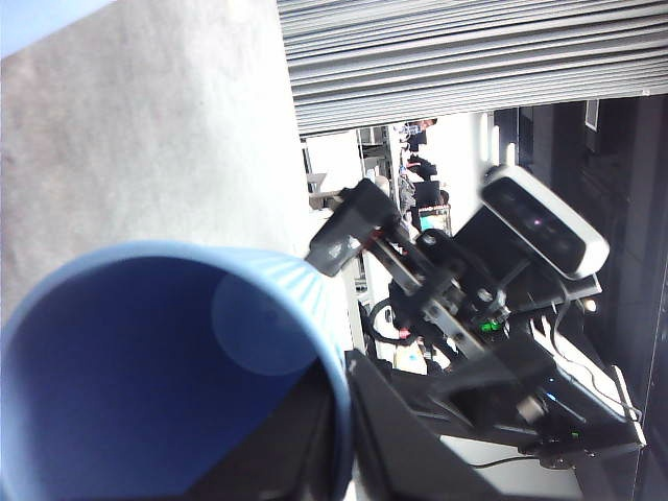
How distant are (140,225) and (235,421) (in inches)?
9.54

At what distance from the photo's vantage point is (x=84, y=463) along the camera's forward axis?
0.113 m

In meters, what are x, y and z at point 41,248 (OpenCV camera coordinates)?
(-0.165, -0.001, 0.261)

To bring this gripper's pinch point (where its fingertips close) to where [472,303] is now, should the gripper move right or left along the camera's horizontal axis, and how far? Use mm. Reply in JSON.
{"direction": "right", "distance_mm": 79}

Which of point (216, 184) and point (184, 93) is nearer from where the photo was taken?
point (184, 93)

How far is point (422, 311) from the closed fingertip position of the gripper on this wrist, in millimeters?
186

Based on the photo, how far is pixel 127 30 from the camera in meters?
0.363

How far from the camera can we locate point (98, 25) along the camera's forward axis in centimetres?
32.9

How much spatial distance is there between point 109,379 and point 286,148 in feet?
2.247

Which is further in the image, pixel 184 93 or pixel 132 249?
pixel 184 93

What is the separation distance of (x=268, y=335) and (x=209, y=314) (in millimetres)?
25

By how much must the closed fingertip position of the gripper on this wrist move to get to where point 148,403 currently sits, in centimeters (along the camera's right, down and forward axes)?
(-5.6, 1.4, 1.4)

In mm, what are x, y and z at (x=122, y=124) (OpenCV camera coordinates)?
(-159, -92, 346)

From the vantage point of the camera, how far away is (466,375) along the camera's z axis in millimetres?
296

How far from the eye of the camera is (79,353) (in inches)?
4.57

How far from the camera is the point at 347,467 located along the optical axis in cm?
9.3

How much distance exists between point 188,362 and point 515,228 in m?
0.188

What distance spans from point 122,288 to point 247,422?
0.210ft

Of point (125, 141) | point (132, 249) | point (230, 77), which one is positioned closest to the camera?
point (132, 249)

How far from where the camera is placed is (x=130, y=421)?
0.422ft

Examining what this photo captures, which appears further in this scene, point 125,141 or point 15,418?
point 125,141

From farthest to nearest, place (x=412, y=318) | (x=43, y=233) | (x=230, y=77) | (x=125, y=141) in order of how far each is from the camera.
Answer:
(x=230, y=77)
(x=125, y=141)
(x=412, y=318)
(x=43, y=233)

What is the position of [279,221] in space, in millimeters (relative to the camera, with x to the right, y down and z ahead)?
(-94, -44, 706)

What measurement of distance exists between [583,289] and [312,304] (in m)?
0.216

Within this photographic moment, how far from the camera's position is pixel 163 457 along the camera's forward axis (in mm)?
129

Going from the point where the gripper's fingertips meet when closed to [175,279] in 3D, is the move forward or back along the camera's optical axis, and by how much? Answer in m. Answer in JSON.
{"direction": "forward", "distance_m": 0.025}

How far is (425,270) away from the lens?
1.007ft
